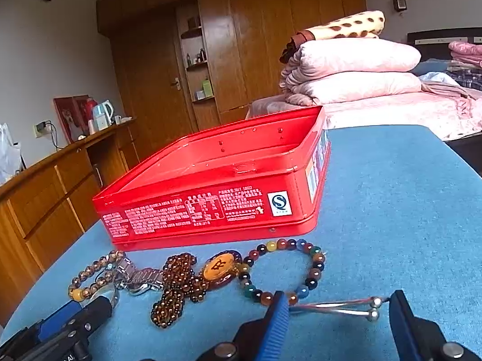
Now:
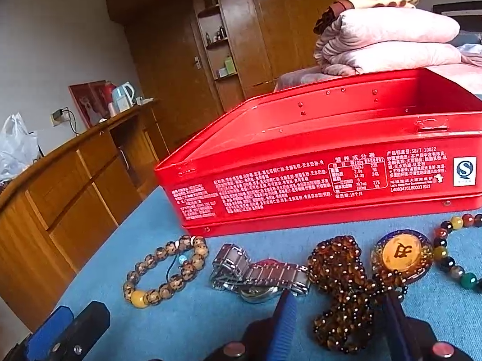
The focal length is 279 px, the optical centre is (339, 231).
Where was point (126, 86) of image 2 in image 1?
[105, 104]
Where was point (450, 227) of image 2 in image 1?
[263, 250]
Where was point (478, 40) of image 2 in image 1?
[444, 68]
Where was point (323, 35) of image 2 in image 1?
[287, 65]
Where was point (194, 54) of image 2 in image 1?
[175, 75]
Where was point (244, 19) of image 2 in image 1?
[224, 41]
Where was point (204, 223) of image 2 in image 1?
[123, 241]
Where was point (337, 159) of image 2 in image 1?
[189, 197]
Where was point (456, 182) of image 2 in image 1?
[275, 213]
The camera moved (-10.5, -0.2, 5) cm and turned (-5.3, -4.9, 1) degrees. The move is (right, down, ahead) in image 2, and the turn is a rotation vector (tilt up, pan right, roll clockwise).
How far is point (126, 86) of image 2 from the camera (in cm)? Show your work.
Same point in image 1: (105, 104)
Lens distortion: too large to triangulate
Depth by eye ≈ 133.6 cm
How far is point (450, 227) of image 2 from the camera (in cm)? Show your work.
Same point in image 1: (263, 250)
Lens distortion: too large to triangulate
Depth by eye ≈ 15.7 cm
